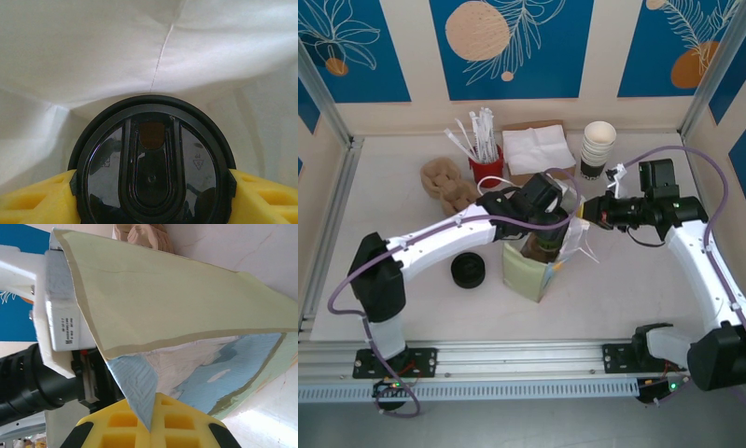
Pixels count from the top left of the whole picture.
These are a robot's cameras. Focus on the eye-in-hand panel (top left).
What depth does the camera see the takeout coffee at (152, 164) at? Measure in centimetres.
8.9 centimetres
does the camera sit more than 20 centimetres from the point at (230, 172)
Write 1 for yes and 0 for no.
0
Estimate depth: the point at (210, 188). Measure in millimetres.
85 millimetres
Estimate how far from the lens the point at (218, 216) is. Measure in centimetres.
8.2 centimetres
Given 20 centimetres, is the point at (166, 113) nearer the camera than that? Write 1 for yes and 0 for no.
1
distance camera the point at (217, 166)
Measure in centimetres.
8.8 centimetres
